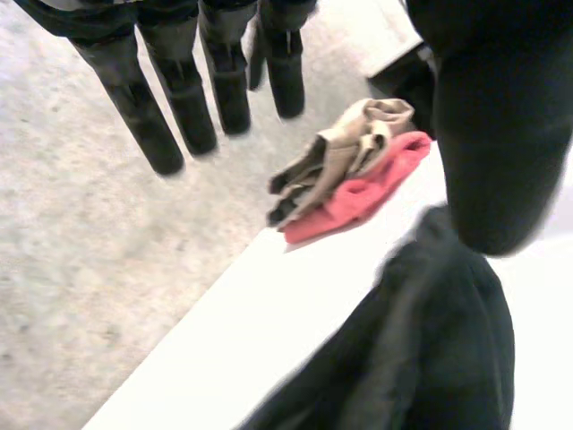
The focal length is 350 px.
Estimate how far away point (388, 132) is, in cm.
44.5
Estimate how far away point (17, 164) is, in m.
0.57
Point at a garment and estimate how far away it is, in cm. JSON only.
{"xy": [361, 194], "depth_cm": 46.1}
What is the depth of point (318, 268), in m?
0.45
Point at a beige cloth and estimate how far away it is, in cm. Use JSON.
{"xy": [345, 150], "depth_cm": 45.1}
